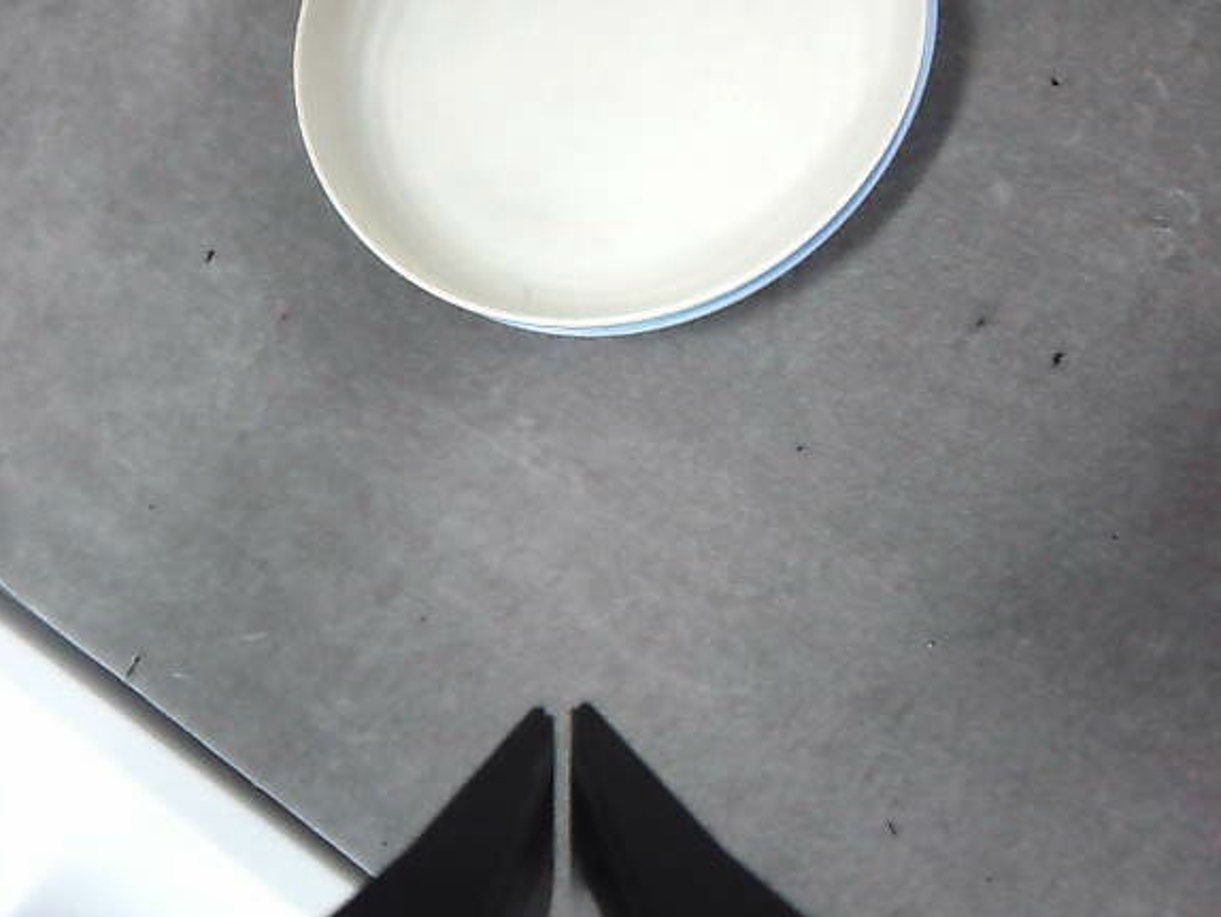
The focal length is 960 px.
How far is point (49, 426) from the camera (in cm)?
38.2
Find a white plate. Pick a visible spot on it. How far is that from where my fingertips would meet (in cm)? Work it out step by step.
Where the fingertips would meet: at (564, 738), depth ≈ 12.3 cm
White plate: at (566, 164), depth ≈ 33.5 cm
Ahead = object depth - fingertip depth = 33.5 - 12.3 = 21.2 cm
Right of the fingertips ≈ 0.2 cm
Down from the fingertips ≈ -14.9 cm
Distance = sqrt(ahead^2 + right^2 + down^2) = sqrt(21.2^2 + 0.2^2 + (-14.9)^2) = 25.9 cm
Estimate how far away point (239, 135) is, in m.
0.378
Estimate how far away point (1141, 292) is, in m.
0.284
